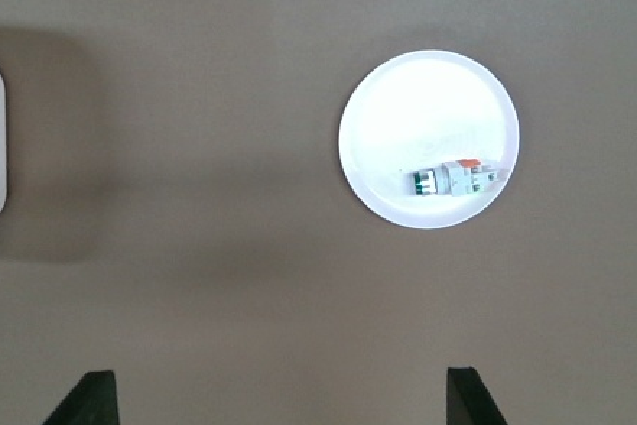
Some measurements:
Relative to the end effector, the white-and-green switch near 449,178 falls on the right.
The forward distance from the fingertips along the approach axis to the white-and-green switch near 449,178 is 40.3 centimeters.
